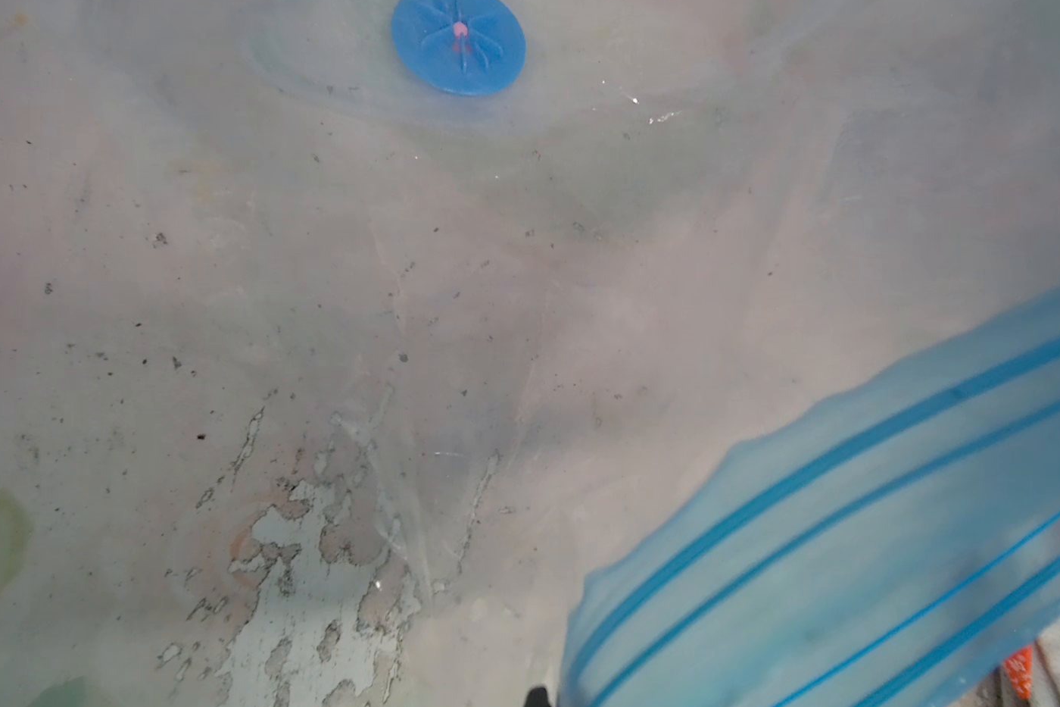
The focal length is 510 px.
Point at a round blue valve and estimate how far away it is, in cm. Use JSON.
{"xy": [459, 39], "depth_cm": 21.3}
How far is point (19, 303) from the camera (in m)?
0.167
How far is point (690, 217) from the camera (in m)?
0.221
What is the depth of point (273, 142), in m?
0.191
